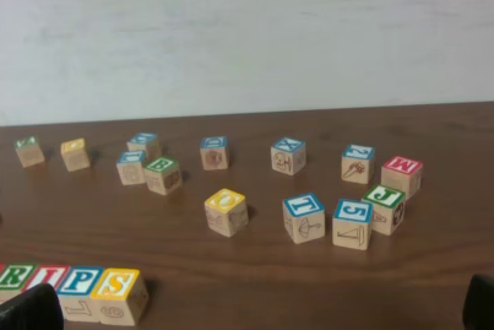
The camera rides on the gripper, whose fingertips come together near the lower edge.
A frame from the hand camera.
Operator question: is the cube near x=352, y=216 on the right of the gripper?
yes
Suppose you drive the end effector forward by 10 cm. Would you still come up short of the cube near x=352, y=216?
yes
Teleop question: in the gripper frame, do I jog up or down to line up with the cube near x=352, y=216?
down
